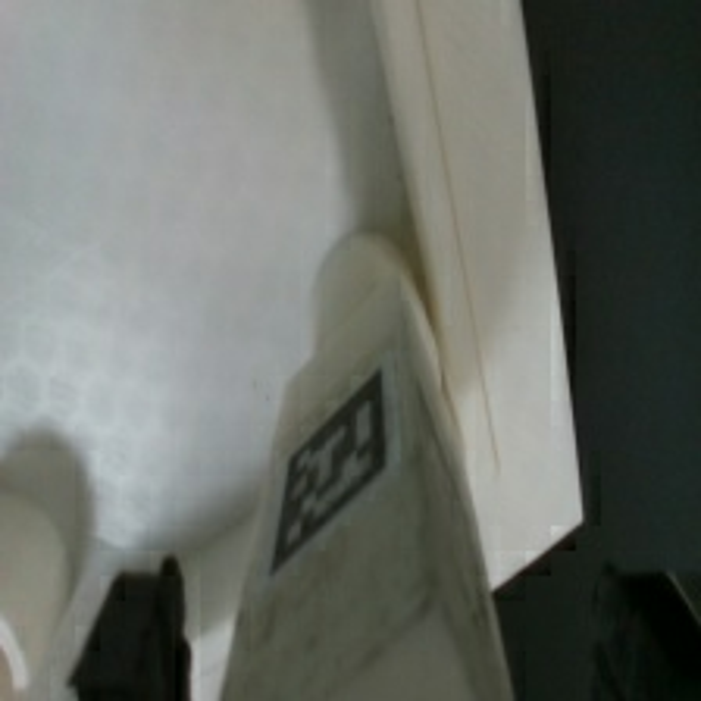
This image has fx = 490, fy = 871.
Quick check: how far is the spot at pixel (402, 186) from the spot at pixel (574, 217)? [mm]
53 mm
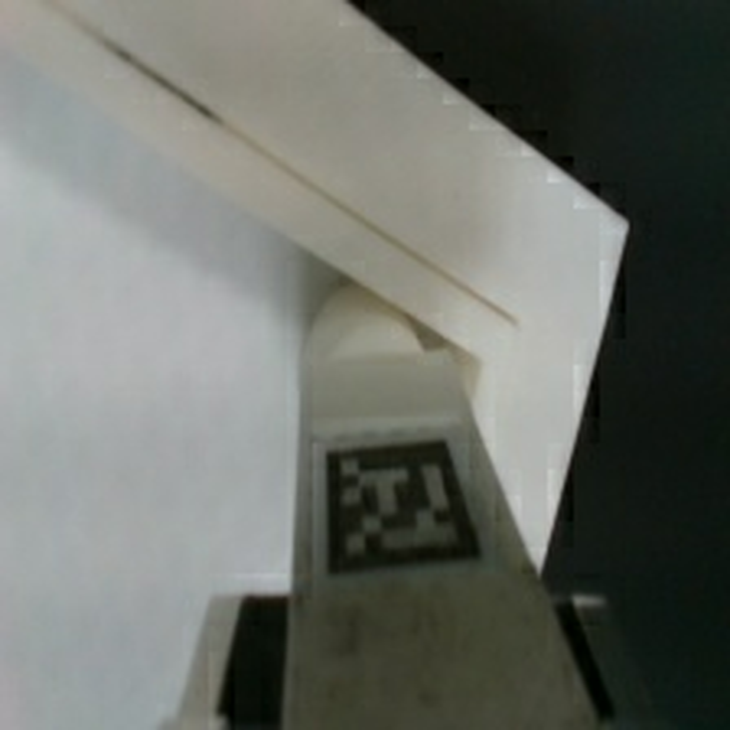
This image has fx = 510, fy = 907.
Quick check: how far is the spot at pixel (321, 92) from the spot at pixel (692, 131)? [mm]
109 mm
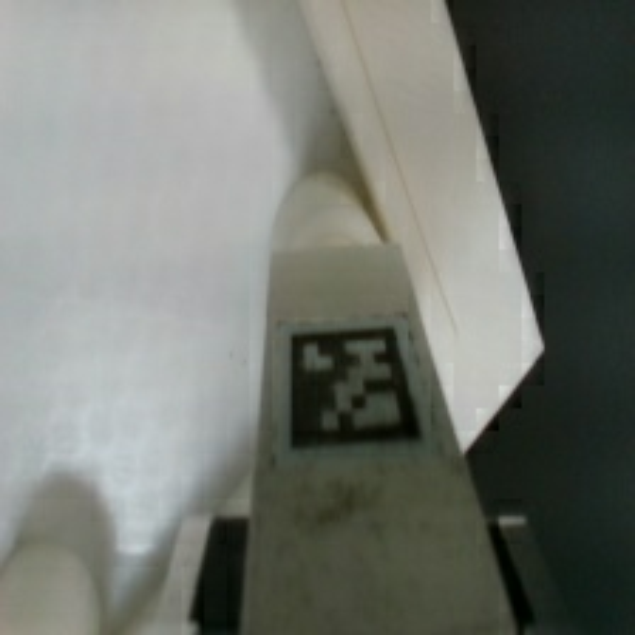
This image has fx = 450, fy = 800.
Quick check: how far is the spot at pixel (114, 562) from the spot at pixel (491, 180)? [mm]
136 mm
